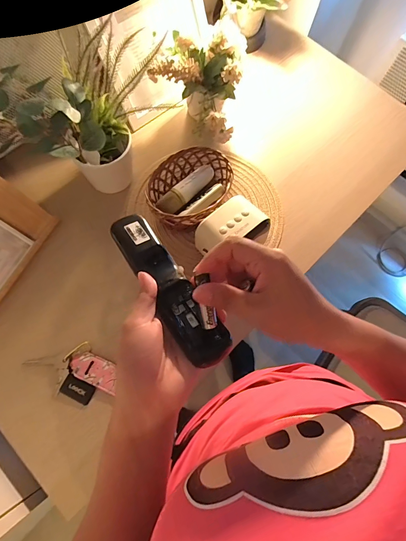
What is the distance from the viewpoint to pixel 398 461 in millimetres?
189

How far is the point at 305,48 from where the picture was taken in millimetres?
726

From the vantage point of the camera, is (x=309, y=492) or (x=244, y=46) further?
(x=244, y=46)

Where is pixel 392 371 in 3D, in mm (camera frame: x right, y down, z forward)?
(163, 86, 271)

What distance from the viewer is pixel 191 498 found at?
0.672 ft

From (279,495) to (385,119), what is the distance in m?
0.732

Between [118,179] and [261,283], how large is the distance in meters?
0.426

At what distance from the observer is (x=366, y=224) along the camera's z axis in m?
1.364

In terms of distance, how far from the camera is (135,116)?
2.050 feet

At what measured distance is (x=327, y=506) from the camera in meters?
0.180

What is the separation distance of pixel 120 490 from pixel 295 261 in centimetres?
44.6

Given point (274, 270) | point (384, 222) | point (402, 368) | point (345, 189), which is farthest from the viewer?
point (384, 222)

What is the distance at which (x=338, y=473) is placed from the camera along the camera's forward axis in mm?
193

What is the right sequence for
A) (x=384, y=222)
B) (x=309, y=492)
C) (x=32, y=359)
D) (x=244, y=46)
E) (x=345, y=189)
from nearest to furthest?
(x=309, y=492)
(x=32, y=359)
(x=244, y=46)
(x=345, y=189)
(x=384, y=222)

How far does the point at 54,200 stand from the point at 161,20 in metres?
0.386

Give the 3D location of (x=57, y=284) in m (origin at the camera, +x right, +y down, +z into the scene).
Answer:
(-0.253, 0.025, 0.550)

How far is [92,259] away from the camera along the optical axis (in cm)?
56.6

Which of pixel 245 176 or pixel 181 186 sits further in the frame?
pixel 245 176

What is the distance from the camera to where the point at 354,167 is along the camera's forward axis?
640mm

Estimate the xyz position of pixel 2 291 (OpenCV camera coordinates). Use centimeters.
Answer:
(-32.9, 3.4, 51.8)

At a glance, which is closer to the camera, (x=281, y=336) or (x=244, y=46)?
(x=281, y=336)

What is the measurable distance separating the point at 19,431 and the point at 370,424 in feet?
1.575

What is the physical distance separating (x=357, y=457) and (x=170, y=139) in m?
0.610
